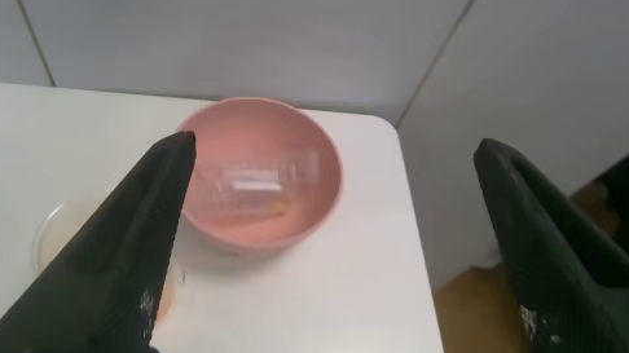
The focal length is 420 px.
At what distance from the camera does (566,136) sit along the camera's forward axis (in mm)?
577

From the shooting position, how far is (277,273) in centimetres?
37.9

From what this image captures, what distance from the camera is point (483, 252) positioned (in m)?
0.944

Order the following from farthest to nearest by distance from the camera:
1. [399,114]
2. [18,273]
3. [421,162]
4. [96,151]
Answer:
[421,162] > [399,114] > [96,151] > [18,273]

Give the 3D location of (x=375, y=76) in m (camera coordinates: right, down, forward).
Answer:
(0.066, -0.108, 0.456)

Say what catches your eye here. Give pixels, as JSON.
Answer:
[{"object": "beaker", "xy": [62, 232]}]

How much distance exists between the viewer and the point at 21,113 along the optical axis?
409 mm

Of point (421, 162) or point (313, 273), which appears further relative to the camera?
point (421, 162)

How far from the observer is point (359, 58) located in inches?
17.01

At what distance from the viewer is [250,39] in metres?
0.400

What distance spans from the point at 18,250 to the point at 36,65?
19.0 cm

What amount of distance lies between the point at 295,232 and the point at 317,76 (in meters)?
0.175

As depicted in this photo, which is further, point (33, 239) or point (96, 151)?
point (96, 151)

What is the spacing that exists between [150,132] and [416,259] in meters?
0.298

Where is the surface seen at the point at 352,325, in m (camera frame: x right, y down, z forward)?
(0.033, 0.129, 0.368)

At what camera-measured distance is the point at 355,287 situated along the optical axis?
0.387 metres

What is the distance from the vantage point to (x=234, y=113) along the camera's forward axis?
1.264 feet

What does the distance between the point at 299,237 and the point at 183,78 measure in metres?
0.231
